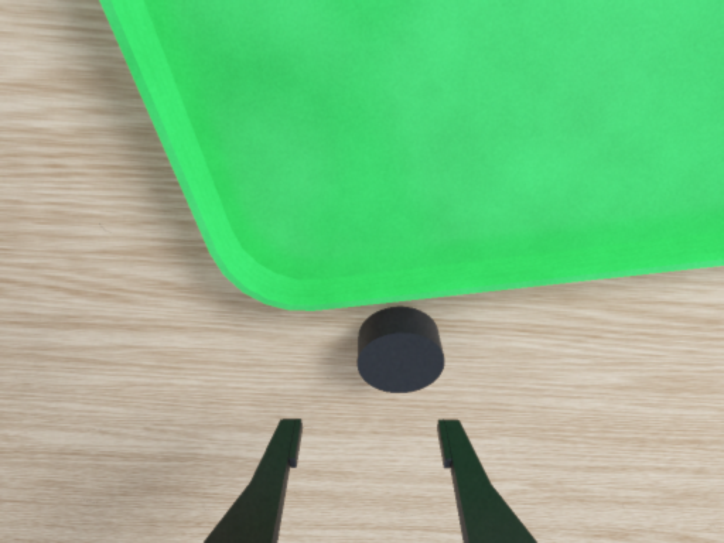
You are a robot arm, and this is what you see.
Input: gripper has to go left to reach the cap? Answer yes or no.
Output: No
Input: Which one is less far from the gripper tips: the spot at (600, 491) or the spot at (194, 16)?
Output: spot at (194, 16)
Input: Does the end effector need a leftward or rightward shift to align with the spot at (232, 431)?
Output: left
Input: How far is the cap in front of your fingers, counting only the gripper's forward direction, in centimeters?
Output: 4.2
